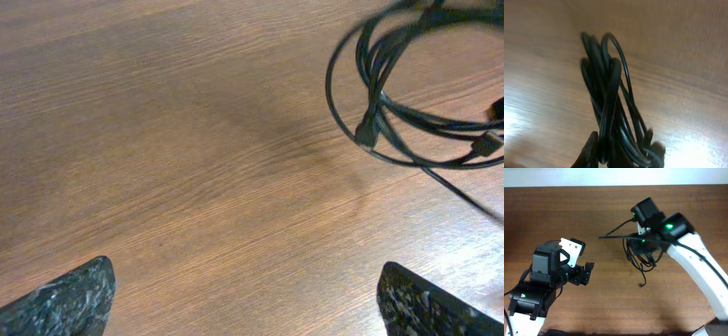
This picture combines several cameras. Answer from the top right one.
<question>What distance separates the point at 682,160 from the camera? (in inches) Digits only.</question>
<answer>12.9</answer>
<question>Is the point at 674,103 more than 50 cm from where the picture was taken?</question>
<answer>No</answer>
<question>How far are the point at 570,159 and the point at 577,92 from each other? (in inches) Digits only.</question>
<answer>6.4</answer>
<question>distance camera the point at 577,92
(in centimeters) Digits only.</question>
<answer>32.7</answer>
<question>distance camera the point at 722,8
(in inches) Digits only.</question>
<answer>11.3</answer>
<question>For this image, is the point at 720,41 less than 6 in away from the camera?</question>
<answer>No</answer>
